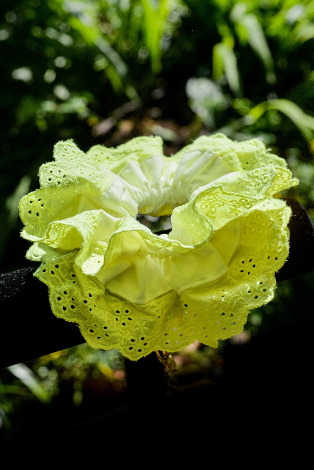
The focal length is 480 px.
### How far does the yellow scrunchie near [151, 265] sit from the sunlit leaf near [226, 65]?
34.6 cm

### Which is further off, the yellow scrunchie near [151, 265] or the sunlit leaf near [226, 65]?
the sunlit leaf

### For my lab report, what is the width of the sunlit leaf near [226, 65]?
2.9 cm

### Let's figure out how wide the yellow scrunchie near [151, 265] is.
14.1 cm

